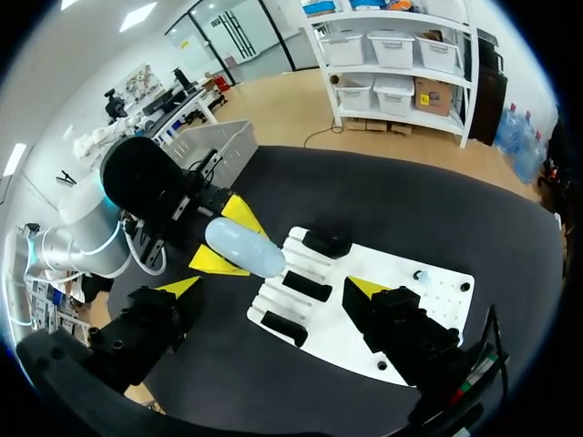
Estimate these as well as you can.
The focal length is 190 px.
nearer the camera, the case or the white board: the case
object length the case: 54 millimeters
